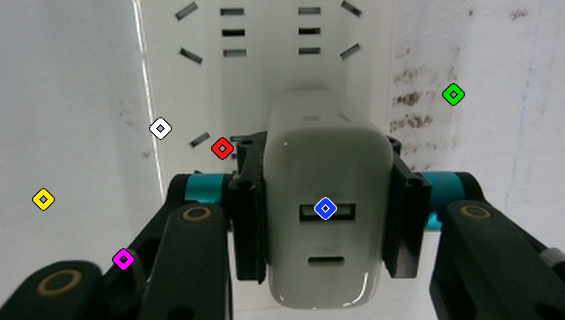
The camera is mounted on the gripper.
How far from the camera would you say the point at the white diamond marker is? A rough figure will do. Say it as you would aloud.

twelve centimetres

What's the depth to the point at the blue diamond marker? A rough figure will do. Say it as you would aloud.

eight centimetres

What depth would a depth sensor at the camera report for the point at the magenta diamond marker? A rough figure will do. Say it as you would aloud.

seven centimetres

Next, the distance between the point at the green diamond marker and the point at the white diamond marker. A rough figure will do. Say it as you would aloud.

thirteen centimetres

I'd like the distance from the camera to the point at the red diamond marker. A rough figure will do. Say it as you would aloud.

twelve centimetres

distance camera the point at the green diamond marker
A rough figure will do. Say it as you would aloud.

sixteen centimetres

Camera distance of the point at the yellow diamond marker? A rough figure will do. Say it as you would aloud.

fifteen centimetres

